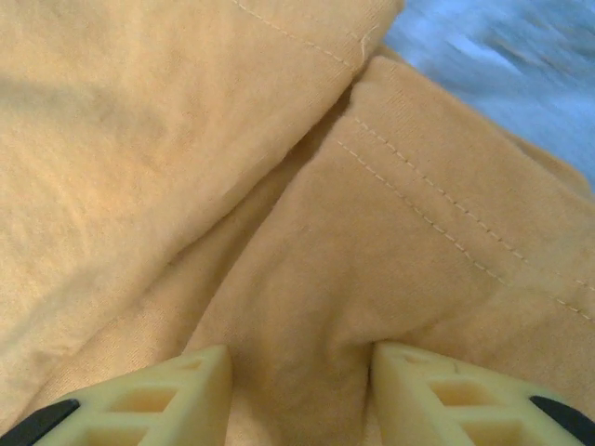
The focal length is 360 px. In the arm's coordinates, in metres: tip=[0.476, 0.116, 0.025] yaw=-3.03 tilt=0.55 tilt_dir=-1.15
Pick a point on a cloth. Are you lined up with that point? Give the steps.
Cloth: at (232, 172)
Where the gripper would land: (302, 360)
Gap right in the picture ≈ -0.017 m
Gap up in the picture ≈ 0.049 m
Picture right, in the arm's axes = (cos(yaw), sin(yaw)) = (cos(-3.03), sin(-3.03)) = (-0.994, -0.111)
Picture up, in the arm's axes = (-sin(yaw), cos(yaw)) = (0.111, -0.994)
Move = gap right × picture right + gap up × picture up = -0.017 × (-0.994, -0.111) + 0.049 × (0.111, -0.994) = (0.022, -0.047) m
Goal = tip + move = (0.476, 0.116) + (0.022, -0.047) = (0.498, 0.069) m
Length of the move = √(0.022² + (-0.047)²) = 0.052 m
Lined up (within 0.02 m)? 0.052 ≥ 0.02, so no
